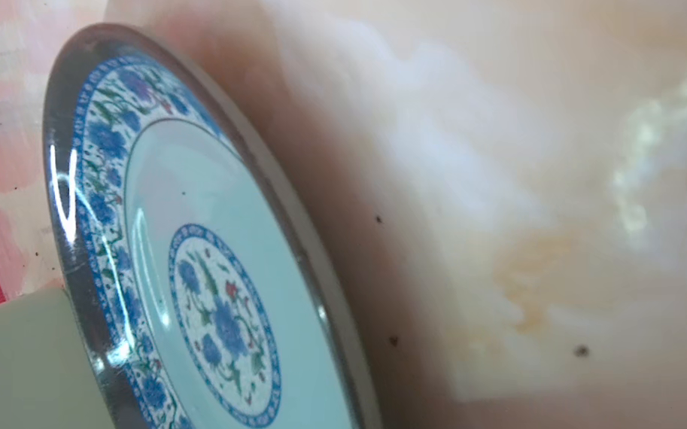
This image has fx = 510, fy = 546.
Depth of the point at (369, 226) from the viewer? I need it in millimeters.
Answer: about 90 millimeters
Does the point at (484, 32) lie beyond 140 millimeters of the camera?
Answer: no
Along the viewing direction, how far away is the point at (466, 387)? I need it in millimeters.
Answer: about 85 millimeters
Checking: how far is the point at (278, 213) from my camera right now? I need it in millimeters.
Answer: about 83 millimeters
